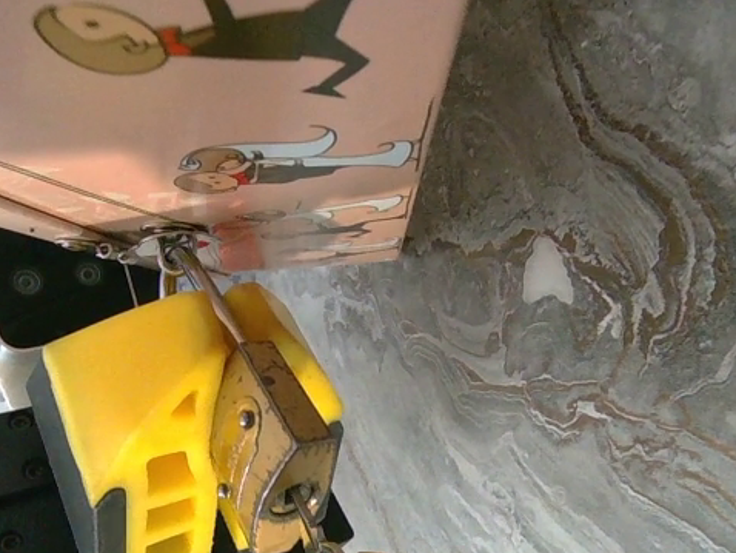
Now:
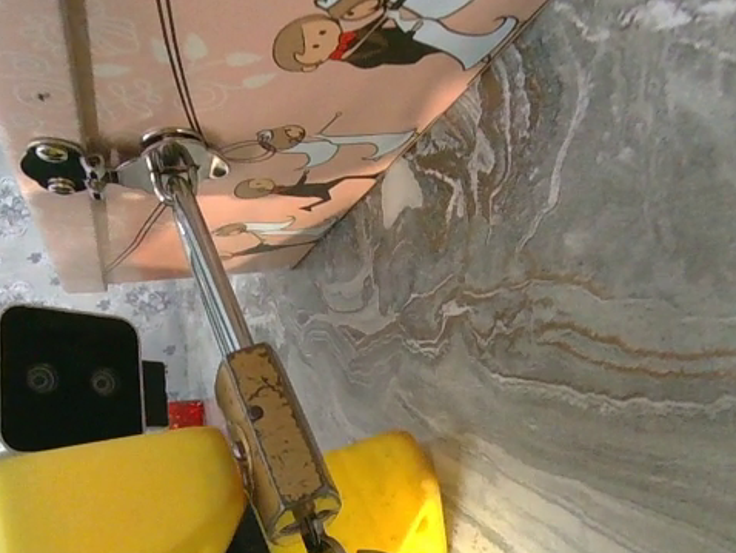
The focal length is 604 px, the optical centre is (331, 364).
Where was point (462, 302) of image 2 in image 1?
[601, 409]
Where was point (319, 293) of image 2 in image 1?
[433, 317]
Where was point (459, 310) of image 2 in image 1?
[596, 414]
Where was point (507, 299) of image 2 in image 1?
[652, 432]
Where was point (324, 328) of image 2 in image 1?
[433, 351]
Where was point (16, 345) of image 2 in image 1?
moved
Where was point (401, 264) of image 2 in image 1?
[536, 341]
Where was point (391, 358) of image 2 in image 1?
[510, 415]
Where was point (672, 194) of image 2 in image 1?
out of view
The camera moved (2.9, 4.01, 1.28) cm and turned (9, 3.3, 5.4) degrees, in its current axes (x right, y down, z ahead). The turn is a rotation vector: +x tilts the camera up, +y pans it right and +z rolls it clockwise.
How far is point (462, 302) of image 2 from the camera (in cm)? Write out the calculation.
Same point in image 1: (601, 409)
Lens distortion: small
With the camera's turn undone = (601, 409) rotated by (-9, -3.3, -5.4) degrees = (573, 480)
Disparity in y = 480 - 302 = 178 px
Pixels from centre = 480 - 364 = 116 px
Depth = (focal length * move down - pixels from centre * move ahead) / disparity = (604 * 4.01 - 116 * 1.28) / 178 = (2422.04 - 148.48) / 178 = 2273.56 / 178 = 12.8 cm
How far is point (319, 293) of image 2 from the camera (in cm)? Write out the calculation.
Same point in image 1: (433, 317)
Lens distortion: small
With the camera's turn undone = (433, 317) rotated by (-9, -3.3, -5.4) degrees = (397, 404)
Disparity in y = 404 - 293 = 111 px
Pixels from centre = 404 - 364 = 40 px
Depth = (focal length * move down - pixels from centre * move ahead) / disparity = (604 * 4.01 - 40 * 1.28) / 111 = (2422.04 - 51.2) / 111 = 2370.84 / 111 = 21.4 cm
